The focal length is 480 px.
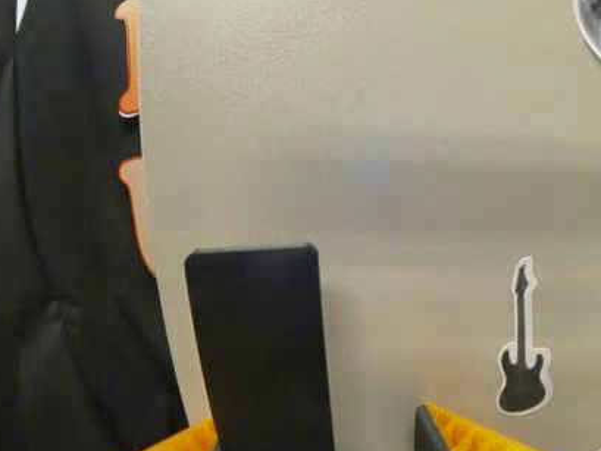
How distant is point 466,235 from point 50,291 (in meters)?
1.02

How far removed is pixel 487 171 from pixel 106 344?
960 millimetres

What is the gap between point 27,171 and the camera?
3.191ft

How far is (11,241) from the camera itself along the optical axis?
36.40 inches

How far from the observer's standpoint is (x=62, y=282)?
944 millimetres

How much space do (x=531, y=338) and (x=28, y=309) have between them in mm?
1030

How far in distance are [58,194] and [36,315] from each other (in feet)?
0.99

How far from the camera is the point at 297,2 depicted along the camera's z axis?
5.34 inches

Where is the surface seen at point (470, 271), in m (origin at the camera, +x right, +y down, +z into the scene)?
(0.052, 0.016, 0.141)

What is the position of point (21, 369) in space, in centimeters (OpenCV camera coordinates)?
(-59.9, 35.2, 86.3)

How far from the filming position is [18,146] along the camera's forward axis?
3.224 ft

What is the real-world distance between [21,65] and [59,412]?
0.93 metres

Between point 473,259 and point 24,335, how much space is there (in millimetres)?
1023

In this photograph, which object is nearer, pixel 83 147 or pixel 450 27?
pixel 450 27

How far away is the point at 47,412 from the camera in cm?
85.8

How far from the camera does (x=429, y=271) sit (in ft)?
0.47

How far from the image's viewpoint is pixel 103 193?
0.90 m

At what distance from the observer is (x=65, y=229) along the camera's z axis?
0.94 m

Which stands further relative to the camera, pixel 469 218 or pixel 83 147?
pixel 83 147

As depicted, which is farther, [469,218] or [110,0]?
[110,0]

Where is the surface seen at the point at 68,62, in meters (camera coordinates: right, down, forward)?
(-0.523, -0.409, 0.928)
